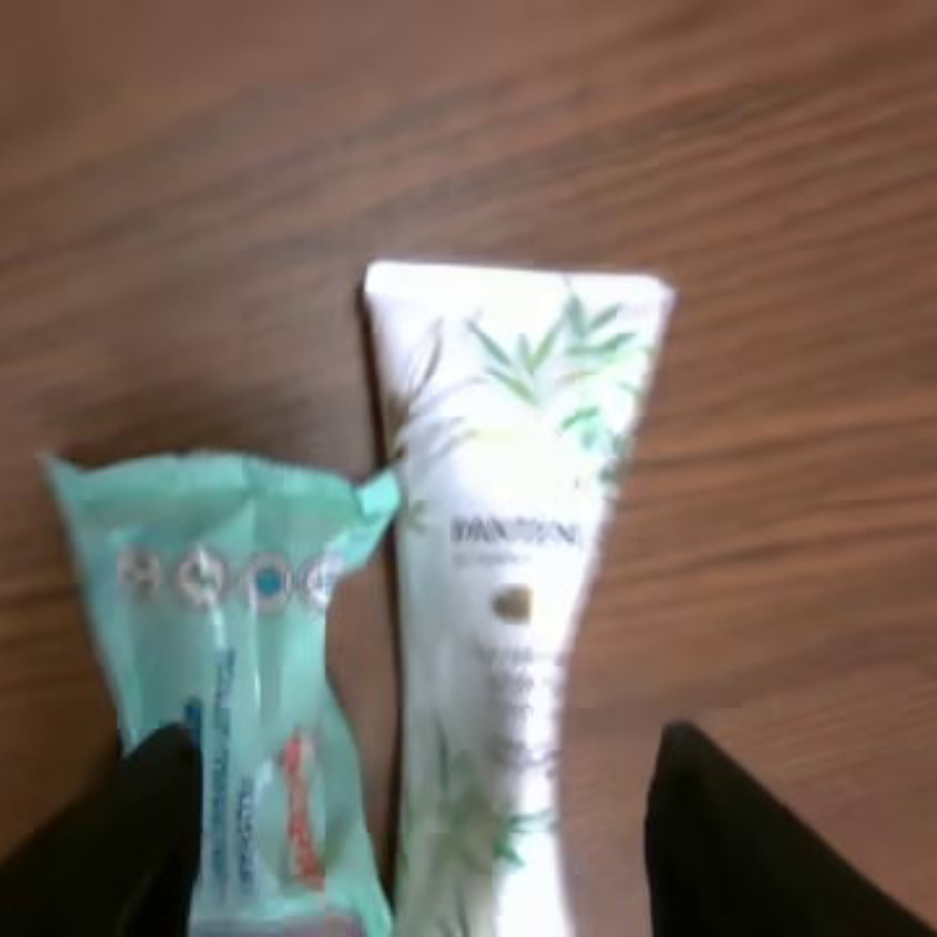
<question>Suppose the packet at (219, 537) leans over sideways onto the tube at (516, 350). Which side of the packet at (219, 537) should be propped, right or left, camera's view?</question>
<answer>right</answer>
<question>Which side of the image has the packet at (219, 537) in it, right or left?</question>
<answer>left</answer>
